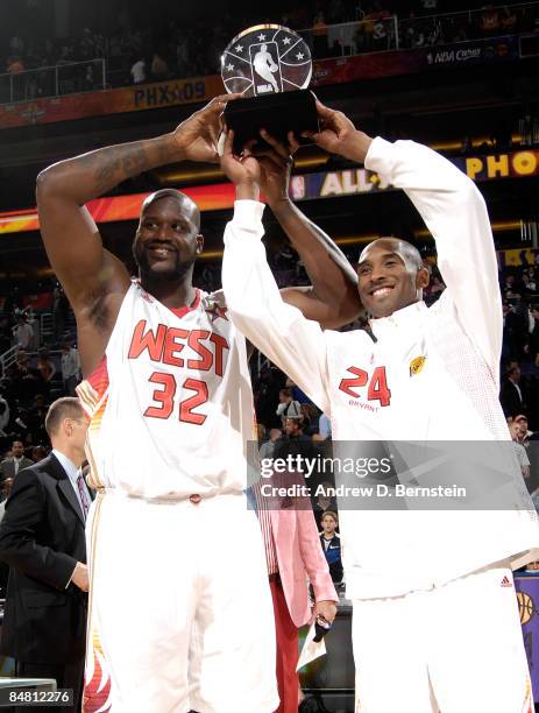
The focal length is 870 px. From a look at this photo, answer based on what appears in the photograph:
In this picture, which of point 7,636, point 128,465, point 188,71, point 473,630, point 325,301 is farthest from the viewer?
point 188,71

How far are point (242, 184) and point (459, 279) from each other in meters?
0.75

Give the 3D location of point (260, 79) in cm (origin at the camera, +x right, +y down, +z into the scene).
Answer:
(-3, -92, 291)

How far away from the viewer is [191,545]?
2570mm

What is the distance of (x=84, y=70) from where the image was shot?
1908 cm

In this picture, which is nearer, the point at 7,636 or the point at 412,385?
the point at 412,385

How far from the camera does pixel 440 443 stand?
2430 mm

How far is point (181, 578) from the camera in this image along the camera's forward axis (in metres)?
2.54

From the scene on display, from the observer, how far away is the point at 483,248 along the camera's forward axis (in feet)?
8.20

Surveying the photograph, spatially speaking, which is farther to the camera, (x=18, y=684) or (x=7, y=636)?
(x=7, y=636)

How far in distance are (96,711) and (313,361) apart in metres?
1.21

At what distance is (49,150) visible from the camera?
19703 mm

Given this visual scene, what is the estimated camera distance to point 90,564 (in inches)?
104

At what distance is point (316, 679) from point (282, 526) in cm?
120

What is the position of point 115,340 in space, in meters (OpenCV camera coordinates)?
(-0.49, -0.05, 2.81)

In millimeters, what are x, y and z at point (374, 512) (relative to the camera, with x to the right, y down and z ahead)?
(292, 433, 2434)

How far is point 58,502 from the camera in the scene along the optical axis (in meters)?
4.22

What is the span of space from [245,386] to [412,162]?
2.92ft

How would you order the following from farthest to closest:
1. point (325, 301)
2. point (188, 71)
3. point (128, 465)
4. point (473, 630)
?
1. point (188, 71)
2. point (325, 301)
3. point (128, 465)
4. point (473, 630)

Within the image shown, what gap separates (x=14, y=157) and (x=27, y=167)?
1.02m

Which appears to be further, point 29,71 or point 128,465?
point 29,71

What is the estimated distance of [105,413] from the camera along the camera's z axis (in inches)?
108

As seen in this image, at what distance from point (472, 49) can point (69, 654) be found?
15.7 meters
